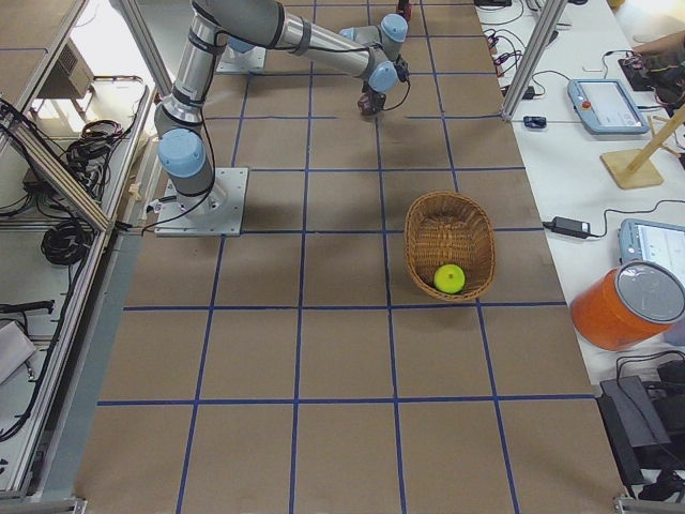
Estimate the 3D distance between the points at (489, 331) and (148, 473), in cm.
87.4
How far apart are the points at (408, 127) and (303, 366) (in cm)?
89.4
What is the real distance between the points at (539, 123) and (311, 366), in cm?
124.0
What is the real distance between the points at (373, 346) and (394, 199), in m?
0.474
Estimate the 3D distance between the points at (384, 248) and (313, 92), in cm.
72.2
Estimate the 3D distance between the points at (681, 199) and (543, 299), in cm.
71.9
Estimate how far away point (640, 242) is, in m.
1.210
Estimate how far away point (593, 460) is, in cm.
87.7
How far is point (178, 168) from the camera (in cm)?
102.8
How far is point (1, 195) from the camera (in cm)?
206.4
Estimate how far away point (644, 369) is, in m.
1.051
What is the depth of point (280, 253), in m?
1.149
